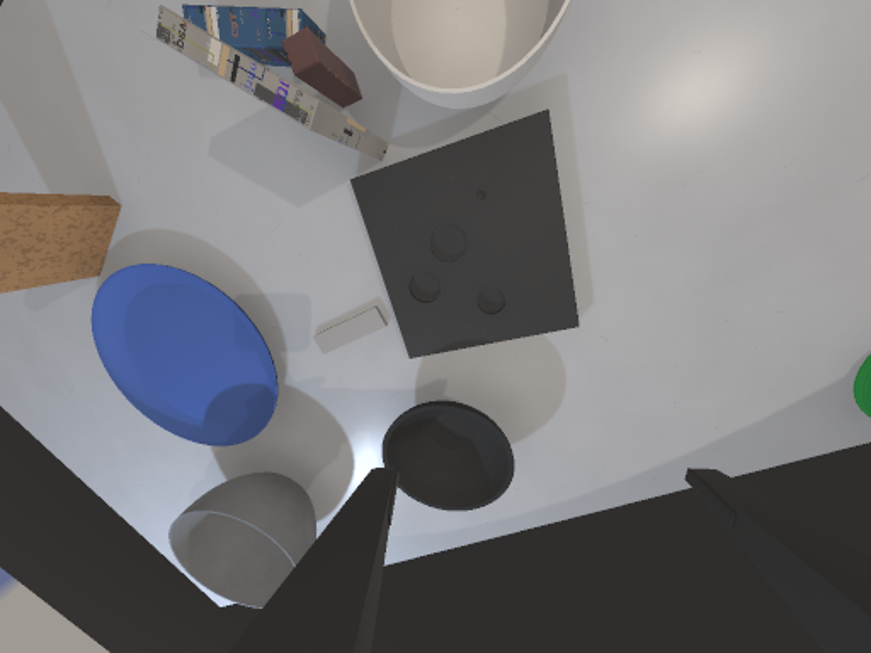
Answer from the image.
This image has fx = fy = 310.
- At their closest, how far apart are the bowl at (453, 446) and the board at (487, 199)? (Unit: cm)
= 3.8
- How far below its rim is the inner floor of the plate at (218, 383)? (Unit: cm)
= 1.3
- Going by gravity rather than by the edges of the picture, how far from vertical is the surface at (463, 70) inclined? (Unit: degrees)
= 90
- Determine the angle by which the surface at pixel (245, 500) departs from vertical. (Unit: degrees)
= 6
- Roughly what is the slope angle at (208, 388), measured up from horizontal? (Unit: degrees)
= 0
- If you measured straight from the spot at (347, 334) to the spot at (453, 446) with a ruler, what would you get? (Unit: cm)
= 14.8
